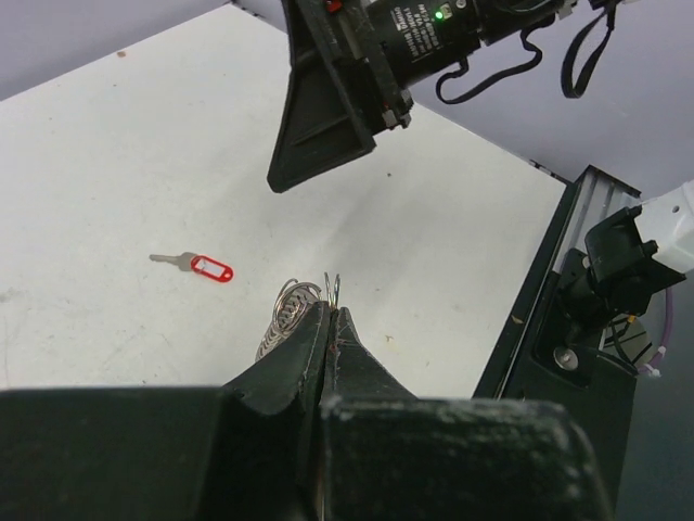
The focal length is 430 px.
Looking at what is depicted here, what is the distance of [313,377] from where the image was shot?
0.085m

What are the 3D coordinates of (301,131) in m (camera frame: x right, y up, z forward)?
(-0.030, 0.093, 0.299)

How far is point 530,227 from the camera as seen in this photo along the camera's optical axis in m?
0.614

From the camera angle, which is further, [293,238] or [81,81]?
[81,81]

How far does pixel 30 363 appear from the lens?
38.6 centimetres

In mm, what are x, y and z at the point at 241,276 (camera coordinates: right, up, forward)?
(-116, -12, 478)

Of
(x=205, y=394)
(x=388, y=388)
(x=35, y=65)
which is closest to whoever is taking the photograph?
(x=205, y=394)

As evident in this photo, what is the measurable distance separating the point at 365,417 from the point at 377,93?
26.3 centimetres

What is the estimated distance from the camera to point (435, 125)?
710mm

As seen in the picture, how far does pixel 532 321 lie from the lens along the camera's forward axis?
522mm

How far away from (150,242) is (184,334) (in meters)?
0.125

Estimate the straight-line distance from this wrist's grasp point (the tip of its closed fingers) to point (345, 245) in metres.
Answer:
0.382

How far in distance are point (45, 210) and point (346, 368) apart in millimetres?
524

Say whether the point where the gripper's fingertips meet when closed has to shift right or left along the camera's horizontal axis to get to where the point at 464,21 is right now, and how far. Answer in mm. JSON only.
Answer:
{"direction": "right", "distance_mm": 74}

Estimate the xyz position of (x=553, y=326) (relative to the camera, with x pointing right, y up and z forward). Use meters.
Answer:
(0.253, -0.073, 0.513)

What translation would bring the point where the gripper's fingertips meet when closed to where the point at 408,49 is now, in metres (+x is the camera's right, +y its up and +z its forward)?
(0.043, 0.147, 0.106)

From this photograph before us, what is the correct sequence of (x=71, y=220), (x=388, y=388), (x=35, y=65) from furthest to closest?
(x=35, y=65) → (x=71, y=220) → (x=388, y=388)

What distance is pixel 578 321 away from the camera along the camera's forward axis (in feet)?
1.681

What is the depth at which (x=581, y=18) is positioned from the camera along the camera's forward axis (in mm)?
582

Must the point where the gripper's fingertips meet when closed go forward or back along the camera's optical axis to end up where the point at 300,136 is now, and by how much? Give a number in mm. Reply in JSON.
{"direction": "forward", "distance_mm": 151}

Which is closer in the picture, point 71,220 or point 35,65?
point 71,220

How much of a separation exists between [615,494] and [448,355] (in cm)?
20.8

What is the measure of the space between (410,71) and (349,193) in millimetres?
316

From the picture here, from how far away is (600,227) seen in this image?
457mm

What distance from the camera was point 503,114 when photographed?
2.390ft

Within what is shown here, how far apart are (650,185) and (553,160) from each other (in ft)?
0.496

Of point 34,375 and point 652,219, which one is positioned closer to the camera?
point 34,375
